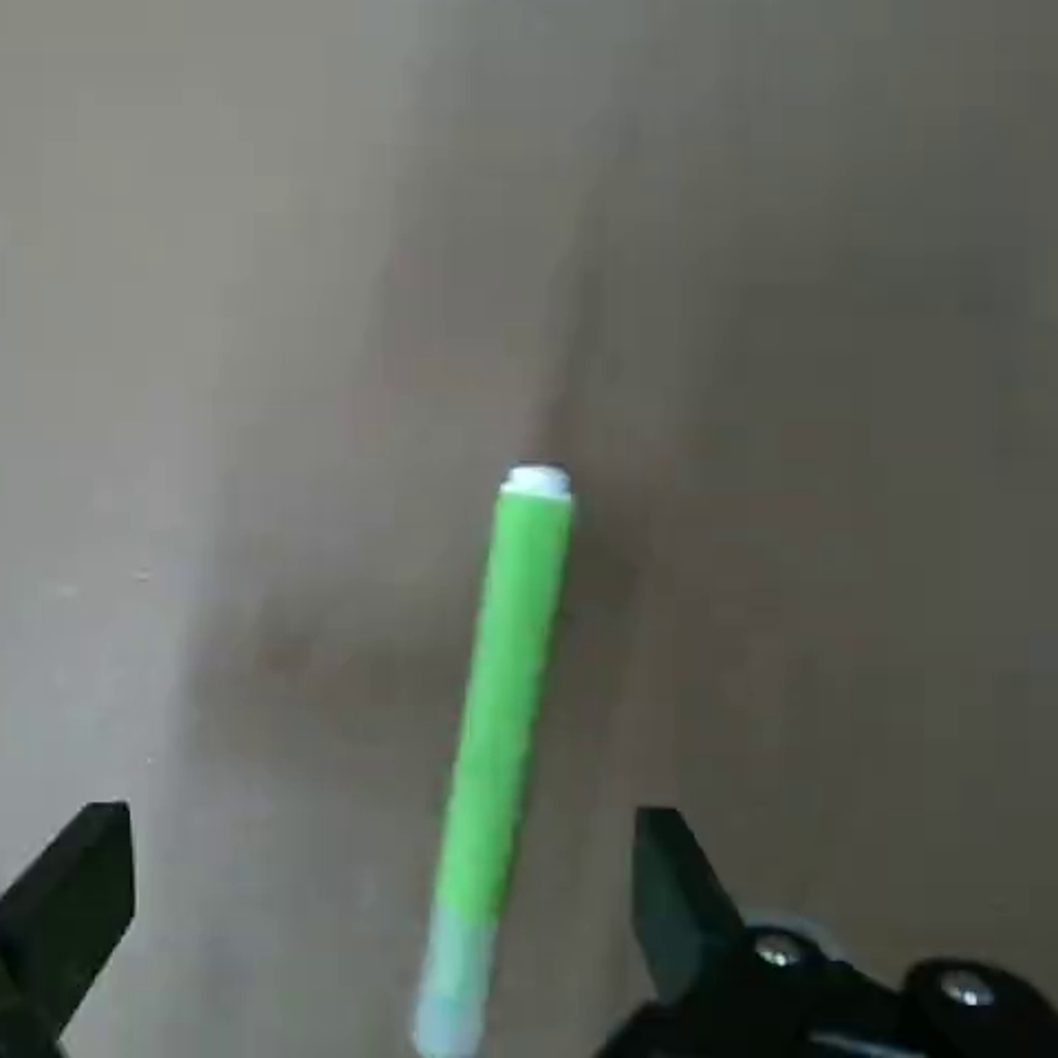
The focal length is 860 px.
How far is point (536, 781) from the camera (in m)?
0.181
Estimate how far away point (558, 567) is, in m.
0.167
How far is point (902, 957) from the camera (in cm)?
18.0
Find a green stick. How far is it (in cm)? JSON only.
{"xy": [514, 611], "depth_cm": 16.7}
